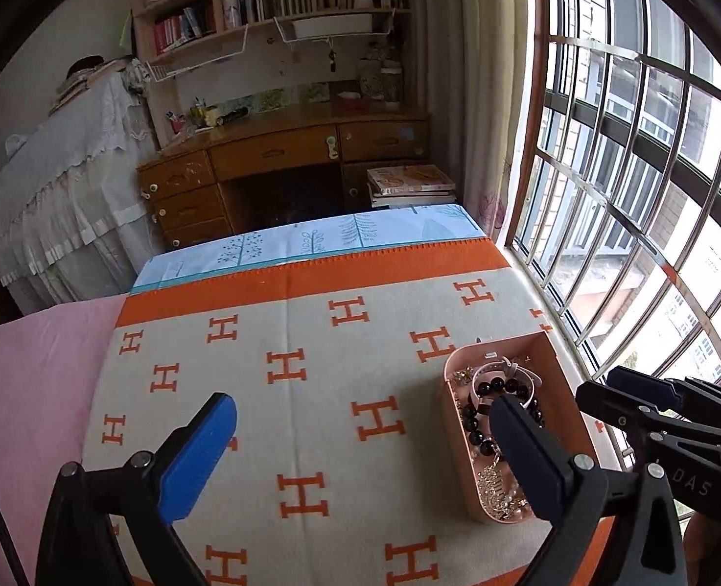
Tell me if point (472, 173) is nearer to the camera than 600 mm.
No.
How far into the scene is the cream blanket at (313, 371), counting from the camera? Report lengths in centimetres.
33.0
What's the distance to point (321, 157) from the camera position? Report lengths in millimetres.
1046
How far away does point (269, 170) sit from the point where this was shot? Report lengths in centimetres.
105.5
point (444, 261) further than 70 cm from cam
No.
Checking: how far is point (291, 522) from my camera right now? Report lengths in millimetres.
212
